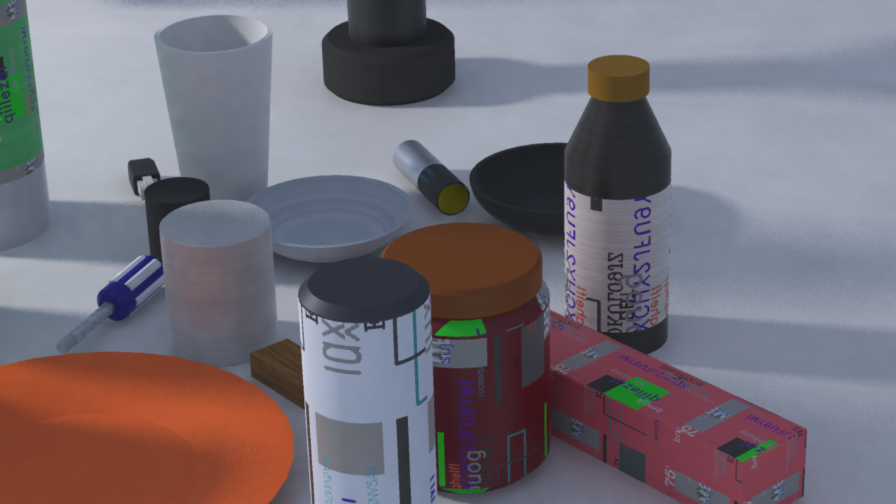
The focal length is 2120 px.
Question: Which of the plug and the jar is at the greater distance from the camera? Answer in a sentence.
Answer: Comparing the jar and the plug, the more distant object is the plug.

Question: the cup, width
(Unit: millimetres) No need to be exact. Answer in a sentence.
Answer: The span of the cup from edge to edge is 58 millimeters.

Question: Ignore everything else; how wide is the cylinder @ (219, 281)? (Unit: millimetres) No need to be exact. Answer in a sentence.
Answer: The estimated width of the cylinder @ (219, 281) is 54 millimeters.

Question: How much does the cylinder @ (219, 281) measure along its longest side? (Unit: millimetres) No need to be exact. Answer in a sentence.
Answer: Tip to tip, the cylinder @ (219, 281) measures about 85 millimeters.

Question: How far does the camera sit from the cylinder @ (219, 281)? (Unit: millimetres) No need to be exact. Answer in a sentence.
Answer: The distance between the lens and the cylinder @ (219, 281) is 1046 millimeters.

